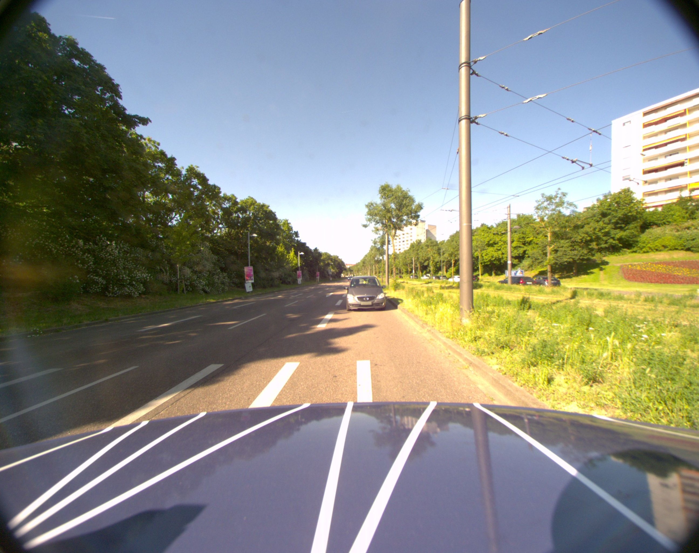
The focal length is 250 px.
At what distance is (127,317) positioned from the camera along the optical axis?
36.4 feet

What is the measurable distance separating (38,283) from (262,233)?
20135 mm

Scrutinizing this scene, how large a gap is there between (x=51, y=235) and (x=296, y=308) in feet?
45.2

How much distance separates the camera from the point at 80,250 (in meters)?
13.8

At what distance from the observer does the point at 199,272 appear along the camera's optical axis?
75.5 ft

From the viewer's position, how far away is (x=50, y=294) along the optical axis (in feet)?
39.0

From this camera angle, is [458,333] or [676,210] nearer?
[458,333]

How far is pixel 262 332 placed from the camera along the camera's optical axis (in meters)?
7.79

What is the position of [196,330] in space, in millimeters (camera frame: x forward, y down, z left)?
(8464, 1750, 5325)

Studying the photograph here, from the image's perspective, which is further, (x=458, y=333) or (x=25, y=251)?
(x=25, y=251)

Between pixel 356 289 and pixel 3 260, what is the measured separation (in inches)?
616

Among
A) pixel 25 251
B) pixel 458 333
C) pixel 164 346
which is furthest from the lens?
pixel 25 251

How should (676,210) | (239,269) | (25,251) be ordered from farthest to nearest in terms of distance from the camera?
(676,210) → (239,269) → (25,251)

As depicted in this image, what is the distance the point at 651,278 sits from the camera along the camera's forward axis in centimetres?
2774

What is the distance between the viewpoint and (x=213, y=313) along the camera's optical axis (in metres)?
12.8

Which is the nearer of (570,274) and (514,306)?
(514,306)

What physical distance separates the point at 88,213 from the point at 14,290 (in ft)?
19.5

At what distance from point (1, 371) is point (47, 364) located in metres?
0.61

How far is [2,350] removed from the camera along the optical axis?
676 cm

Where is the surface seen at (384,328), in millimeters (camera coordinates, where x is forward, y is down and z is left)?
(7825, 1560, -1089)

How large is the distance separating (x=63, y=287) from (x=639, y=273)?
51.7 m

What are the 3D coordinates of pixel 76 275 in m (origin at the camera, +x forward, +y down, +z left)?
(13.09, -0.20, 14.61)

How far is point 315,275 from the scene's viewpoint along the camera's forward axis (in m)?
76.0
